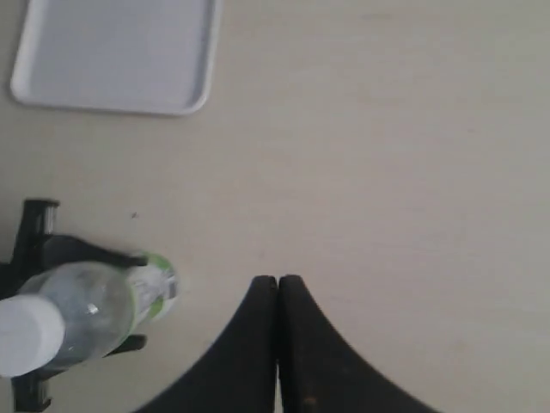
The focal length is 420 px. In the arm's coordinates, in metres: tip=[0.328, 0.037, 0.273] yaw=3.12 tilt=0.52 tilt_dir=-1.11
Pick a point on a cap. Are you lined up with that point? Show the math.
Cap: pixel (31, 320)
Spot straight below the gripper: (347, 257)
Error right in the image ≈ -0.141 m
Error up in the image ≈ -0.025 m
Image right, in the arm's axes = (cos(yaw), sin(yaw)) = (cos(3.12), sin(3.12)) = (-1.000, 0.022)
Image up, in the arm's axes = (-sin(yaw), cos(yaw)) = (-0.022, -1.000)
Move = error right × image right + error up × image up = -0.141 × (-1.000, 0.022) + (-0.025) × (-0.022, -1.000) = (0.142, 0.022) m
New position = tip + move = (0.328, 0.037) + (0.142, 0.022) = (0.470, 0.059) m
Length of the move = √(0.142² + 0.022²) = 0.144 m
Lined up (within 0.02 m)? 0.144 ≥ 0.02, so no
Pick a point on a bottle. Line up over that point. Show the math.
Bottle: pixel (75, 311)
Spot straight below the gripper: (347, 257)
Error right in the image ≈ -0.146 m
Error up in the image ≈ -0.027 m
Image right, in the arm's axes = (cos(yaw), sin(yaw)) = (cos(3.12), sin(3.12)) = (-1.000, 0.022)
Image up, in the arm's axes = (-sin(yaw), cos(yaw)) = (-0.022, -1.000)
Move = error right × image right + error up × image up = -0.146 × (-1.000, 0.022) + (-0.027) × (-0.022, -1.000) = (0.147, 0.024) m
New position = tip + move = (0.328, 0.037) + (0.147, 0.024) = (0.475, 0.061) m
Length of the move = √(0.147² + 0.024²) = 0.149 m
Lined up before moving (within 0.02 m)? 0.149 ≥ 0.02, so no
